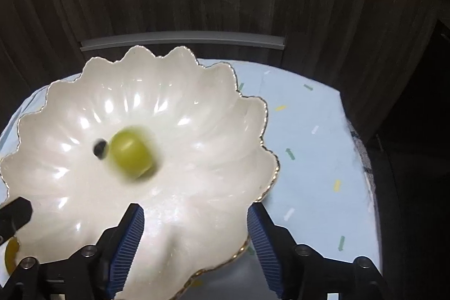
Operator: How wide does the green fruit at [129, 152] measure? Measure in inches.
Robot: Roughly 1.4 inches.
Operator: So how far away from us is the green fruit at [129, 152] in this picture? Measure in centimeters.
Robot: Roughly 20.1 centimeters.
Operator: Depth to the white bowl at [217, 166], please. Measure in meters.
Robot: Roughly 0.220 meters.
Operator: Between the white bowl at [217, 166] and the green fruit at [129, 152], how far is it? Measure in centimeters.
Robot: Roughly 8.7 centimeters.
